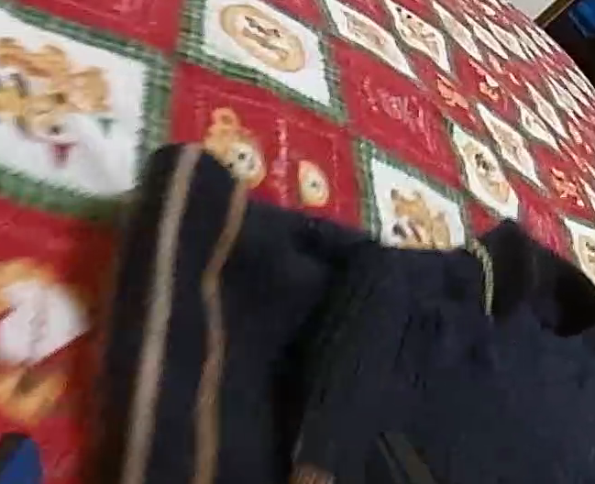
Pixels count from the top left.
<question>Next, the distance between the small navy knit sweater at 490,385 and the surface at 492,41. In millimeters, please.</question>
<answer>651 mm</answer>
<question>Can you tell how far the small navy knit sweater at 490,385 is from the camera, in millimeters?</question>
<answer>210 mm</answer>
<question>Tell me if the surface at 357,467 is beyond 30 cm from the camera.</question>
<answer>nope</answer>
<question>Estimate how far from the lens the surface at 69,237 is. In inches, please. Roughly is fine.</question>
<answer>6 in</answer>
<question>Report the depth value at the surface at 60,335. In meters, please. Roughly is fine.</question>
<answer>0.14 m</answer>
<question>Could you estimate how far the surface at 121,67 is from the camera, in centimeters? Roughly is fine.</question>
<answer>21 cm</answer>
